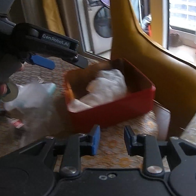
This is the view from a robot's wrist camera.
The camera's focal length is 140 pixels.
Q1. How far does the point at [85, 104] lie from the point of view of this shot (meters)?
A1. 0.281m

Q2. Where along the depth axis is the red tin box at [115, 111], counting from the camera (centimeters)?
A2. 28.1cm

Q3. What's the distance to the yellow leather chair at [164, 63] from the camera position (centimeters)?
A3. 57.3cm

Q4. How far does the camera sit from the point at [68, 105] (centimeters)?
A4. 28.0cm

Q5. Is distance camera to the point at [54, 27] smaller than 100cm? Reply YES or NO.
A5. NO

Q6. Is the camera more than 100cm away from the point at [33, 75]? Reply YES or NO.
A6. NO

